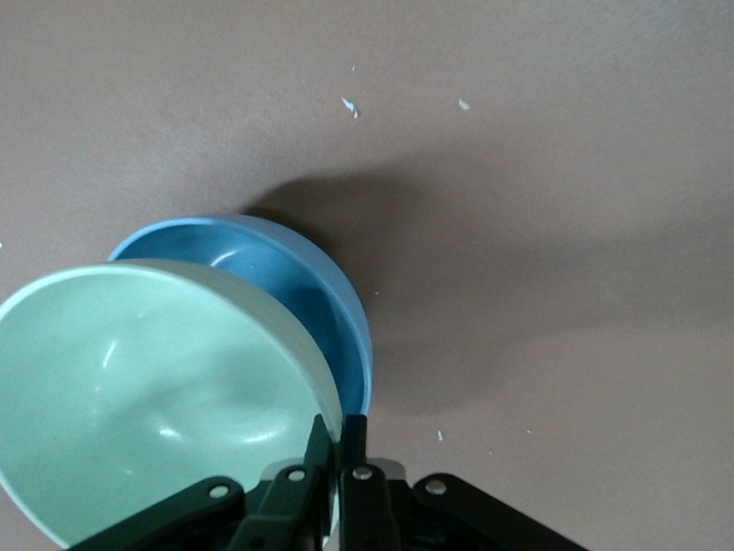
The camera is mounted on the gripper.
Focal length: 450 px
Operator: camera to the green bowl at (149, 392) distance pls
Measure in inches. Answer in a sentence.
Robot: The green bowl at (149, 392) lies at roughly 7.6 in from the camera.
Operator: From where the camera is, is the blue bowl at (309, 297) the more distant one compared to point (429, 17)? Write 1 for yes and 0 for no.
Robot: 1
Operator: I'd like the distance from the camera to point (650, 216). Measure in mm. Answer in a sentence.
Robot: Along the camera's viewing axis, point (650, 216) is 183 mm out.
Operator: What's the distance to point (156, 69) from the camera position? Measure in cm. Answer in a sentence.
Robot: Looking through the camera, point (156, 69) is about 20.7 cm away.
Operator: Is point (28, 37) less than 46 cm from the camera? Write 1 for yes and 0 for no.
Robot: 1
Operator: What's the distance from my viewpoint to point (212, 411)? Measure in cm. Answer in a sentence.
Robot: Point (212, 411) is at a depth of 20.1 cm.
